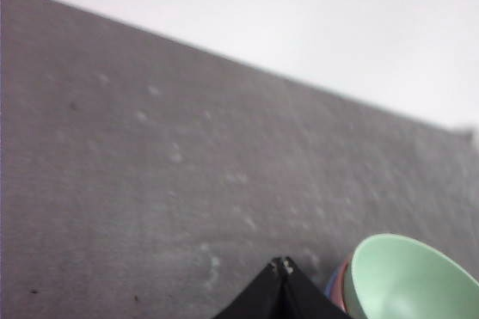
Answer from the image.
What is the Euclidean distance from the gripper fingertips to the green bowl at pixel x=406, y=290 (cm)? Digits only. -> 30.1
